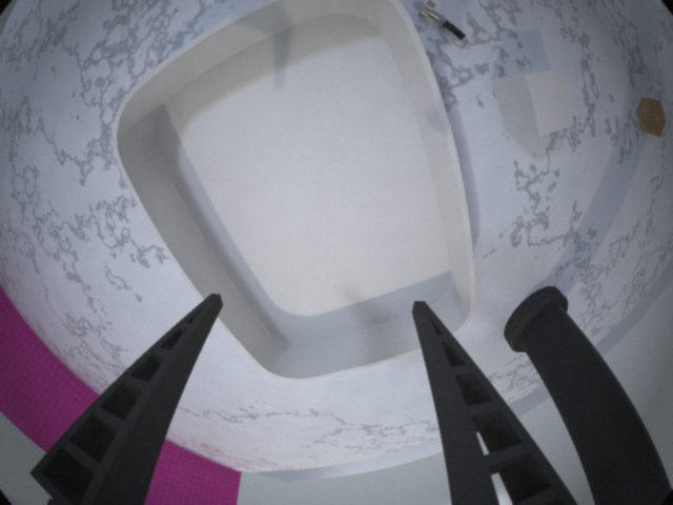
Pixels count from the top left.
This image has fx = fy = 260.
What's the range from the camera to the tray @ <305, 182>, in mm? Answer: Depth: 159 mm.
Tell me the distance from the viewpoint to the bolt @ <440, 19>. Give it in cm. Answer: Its depth is about 10.0 cm.
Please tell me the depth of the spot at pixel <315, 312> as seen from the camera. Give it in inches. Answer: 8.4 in.
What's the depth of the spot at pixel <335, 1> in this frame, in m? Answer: Roughly 0.090 m from the viewpoint.
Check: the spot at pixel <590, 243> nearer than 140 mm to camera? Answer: No
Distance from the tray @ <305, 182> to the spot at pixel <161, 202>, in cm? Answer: It's about 9.7 cm.
